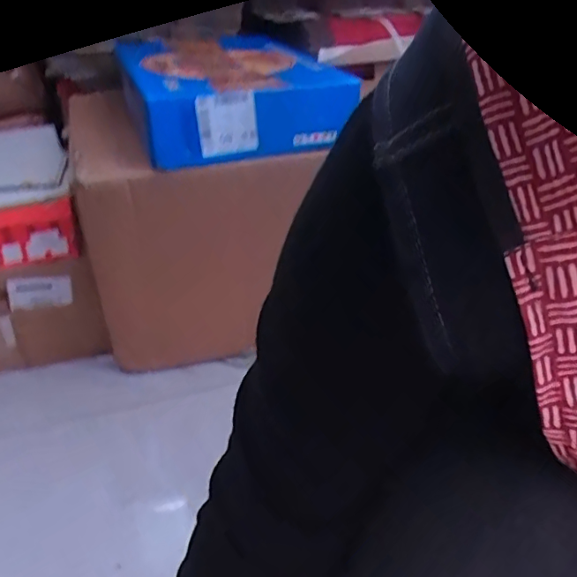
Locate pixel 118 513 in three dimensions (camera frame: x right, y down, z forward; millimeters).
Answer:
(-233, 309, 711)

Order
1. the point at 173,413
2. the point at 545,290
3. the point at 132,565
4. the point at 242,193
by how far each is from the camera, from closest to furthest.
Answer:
the point at 545,290
the point at 132,565
the point at 242,193
the point at 173,413

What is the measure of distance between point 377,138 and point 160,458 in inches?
27.72

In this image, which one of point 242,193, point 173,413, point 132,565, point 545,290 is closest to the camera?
point 545,290

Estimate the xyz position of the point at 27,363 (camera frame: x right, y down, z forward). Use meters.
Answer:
(-0.444, 0.127, 0.884)

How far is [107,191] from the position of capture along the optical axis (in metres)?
0.72

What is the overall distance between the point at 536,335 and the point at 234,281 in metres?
0.69

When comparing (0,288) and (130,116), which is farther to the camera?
(130,116)

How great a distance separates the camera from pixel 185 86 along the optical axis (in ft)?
2.42

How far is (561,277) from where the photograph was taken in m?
0.16

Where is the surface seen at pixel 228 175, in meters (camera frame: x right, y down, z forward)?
(-0.085, -0.161, 0.737)

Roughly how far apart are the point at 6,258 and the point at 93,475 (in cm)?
33.9

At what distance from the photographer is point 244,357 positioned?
0.92m

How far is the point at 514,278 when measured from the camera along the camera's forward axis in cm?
16.7

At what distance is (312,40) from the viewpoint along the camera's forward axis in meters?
1.11

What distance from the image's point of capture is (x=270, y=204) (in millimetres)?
795

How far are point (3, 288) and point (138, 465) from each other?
1.110ft

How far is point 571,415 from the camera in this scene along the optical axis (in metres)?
0.18

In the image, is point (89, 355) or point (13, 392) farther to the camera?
point (89, 355)

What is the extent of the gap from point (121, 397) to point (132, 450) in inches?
4.10

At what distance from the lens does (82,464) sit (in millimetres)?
759

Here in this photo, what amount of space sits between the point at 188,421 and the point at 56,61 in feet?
2.45

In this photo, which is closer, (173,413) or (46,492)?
(46,492)
